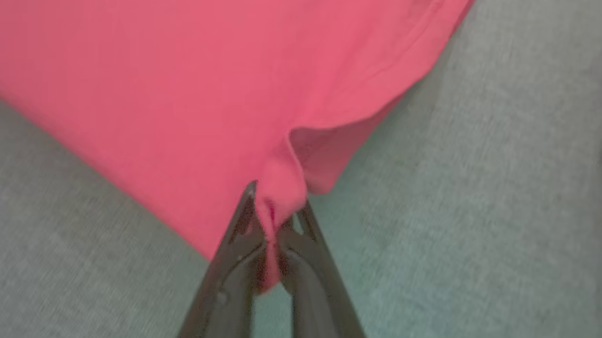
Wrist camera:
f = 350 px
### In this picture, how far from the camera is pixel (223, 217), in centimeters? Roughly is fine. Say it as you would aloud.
Fourteen centimetres.

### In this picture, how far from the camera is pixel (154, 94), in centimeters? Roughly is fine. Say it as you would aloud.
Sixteen centimetres.

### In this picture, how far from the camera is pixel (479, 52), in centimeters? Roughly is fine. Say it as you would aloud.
Twenty centimetres.

